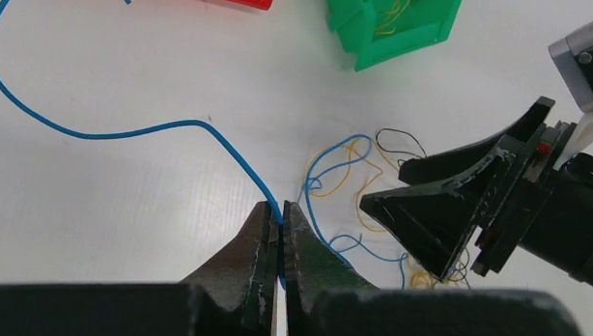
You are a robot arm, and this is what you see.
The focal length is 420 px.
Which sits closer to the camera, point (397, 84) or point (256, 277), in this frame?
Point (256, 277).
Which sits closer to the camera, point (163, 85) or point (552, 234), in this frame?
Point (552, 234).
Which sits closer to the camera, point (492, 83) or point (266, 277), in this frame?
Point (266, 277).
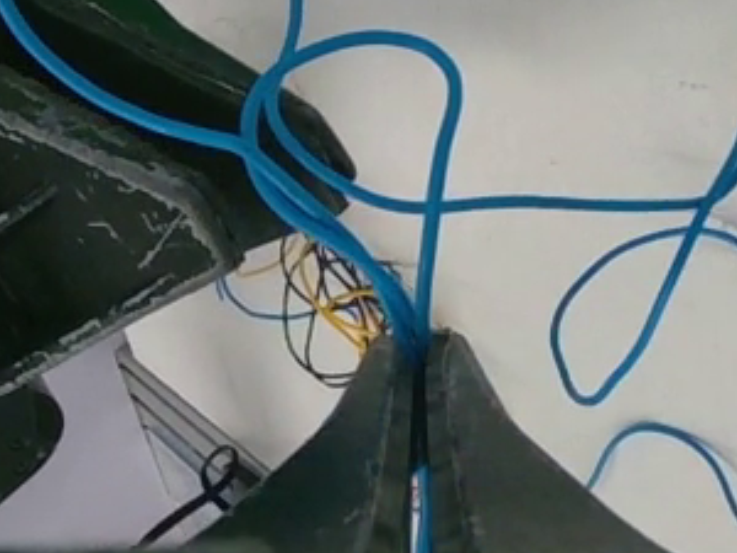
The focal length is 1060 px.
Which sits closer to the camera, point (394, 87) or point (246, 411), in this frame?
Point (394, 87).
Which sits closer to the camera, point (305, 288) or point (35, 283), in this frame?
Point (35, 283).
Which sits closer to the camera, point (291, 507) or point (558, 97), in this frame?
Point (291, 507).
